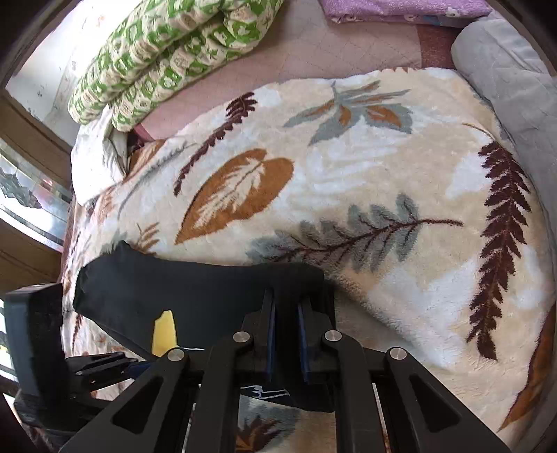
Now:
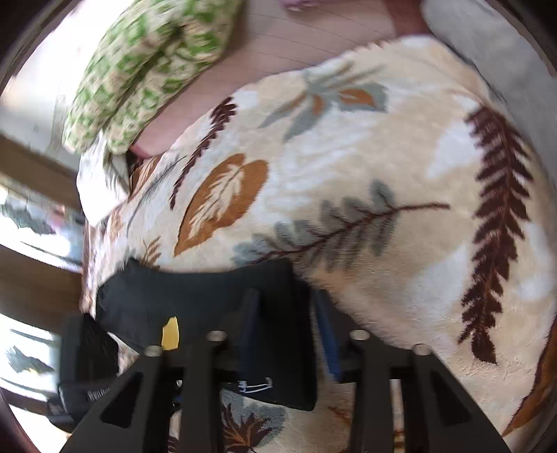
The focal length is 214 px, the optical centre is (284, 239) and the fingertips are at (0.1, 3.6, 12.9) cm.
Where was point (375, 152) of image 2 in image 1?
[401, 168]
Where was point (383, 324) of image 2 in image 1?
[406, 323]
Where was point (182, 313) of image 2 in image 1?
[181, 306]
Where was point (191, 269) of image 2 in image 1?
[195, 260]
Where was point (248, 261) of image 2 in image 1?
[267, 257]
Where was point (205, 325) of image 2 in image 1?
[211, 321]
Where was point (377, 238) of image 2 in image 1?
[401, 245]
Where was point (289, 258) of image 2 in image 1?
[316, 256]
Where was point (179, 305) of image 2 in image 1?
[178, 297]
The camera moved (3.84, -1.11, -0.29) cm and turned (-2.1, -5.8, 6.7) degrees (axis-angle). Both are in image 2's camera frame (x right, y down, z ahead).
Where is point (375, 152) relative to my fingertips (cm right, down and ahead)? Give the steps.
Same point in image 1: (401, 168)
Lens distortion: too large to triangulate
Depth ≈ 15.5 cm
Right of the camera ≈ 7.5 cm
Down from the camera ≈ -7.2 cm
From the fingertips = (right, down, depth) - fingertips = (7.5, -7.2, 15.5) - (0.1, 3.6, 12.9) = (7.4, -10.8, 2.6) cm
If I closed now, would that point be between the fingertips? no
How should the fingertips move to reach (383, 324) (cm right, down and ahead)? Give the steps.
Same point in image 1: (406, 323)
Lens distortion: too large to triangulate
Depth ≈ 11.8 cm
Right of the camera ≈ 6.3 cm
Down from the camera ≈ 5.4 cm
From the fingertips = (right, down, depth) - fingertips = (6.3, 5.4, 11.8) - (0.1, 3.6, 12.9) = (6.2, 1.8, -1.1) cm
If I closed now, would that point be between the fingertips? no
